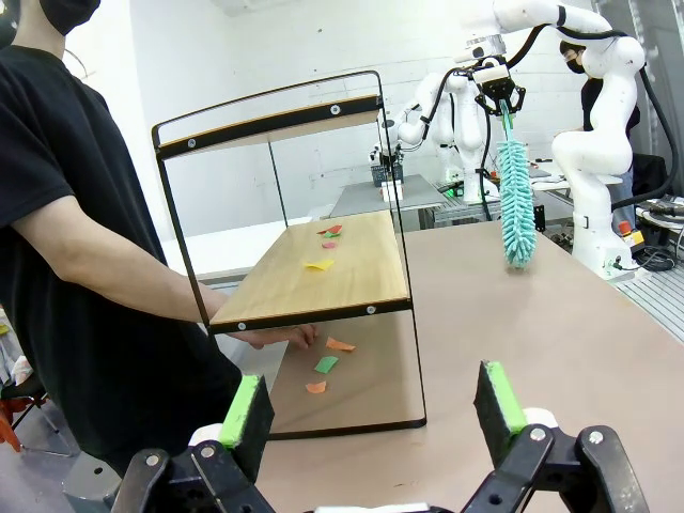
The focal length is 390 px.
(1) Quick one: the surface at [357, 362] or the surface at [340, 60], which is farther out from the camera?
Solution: the surface at [340, 60]
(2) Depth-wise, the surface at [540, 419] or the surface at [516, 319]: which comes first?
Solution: the surface at [540, 419]
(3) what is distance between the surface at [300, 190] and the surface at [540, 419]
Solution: 3.44m
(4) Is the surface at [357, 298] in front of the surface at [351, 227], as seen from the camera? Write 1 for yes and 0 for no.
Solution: 1
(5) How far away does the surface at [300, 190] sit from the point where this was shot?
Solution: 3.43m
